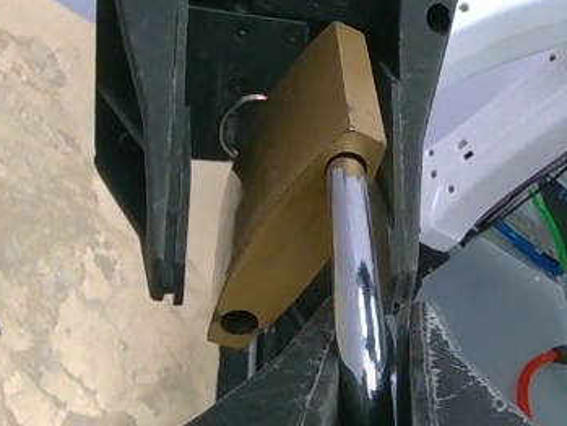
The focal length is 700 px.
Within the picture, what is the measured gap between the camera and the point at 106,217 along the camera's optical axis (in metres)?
0.557

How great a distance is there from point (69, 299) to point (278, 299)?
1.148 ft

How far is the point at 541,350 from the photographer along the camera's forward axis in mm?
862

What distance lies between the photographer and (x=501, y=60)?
14.61 inches

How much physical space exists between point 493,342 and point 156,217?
701 mm

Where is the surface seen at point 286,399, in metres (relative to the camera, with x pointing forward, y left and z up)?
(0.089, -0.001, -0.023)

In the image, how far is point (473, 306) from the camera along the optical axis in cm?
81.9

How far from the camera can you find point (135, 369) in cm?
48.6

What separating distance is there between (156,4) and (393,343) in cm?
10.6

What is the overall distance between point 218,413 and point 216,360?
0.455 m

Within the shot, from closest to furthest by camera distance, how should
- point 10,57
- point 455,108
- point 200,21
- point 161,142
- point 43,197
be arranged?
1. point 161,142
2. point 200,21
3. point 43,197
4. point 10,57
5. point 455,108

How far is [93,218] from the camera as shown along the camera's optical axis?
54.8 centimetres

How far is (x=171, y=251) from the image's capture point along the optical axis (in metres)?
0.161

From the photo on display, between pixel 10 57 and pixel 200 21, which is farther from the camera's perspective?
pixel 10 57

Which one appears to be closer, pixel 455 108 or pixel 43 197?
pixel 43 197

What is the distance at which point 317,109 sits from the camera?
15.5 centimetres

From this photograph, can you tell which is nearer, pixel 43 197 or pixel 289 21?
pixel 289 21

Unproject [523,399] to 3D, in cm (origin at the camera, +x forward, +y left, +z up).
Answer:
(73.8, -26.3, -20.5)

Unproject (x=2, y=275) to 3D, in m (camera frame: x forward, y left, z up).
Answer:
(0.470, 0.168, -0.038)

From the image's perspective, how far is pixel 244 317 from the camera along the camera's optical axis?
0.573 feet

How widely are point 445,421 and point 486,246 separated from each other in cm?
91.7

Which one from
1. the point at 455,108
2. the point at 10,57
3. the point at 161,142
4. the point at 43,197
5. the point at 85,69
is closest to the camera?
the point at 161,142

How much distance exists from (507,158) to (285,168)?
0.358 metres
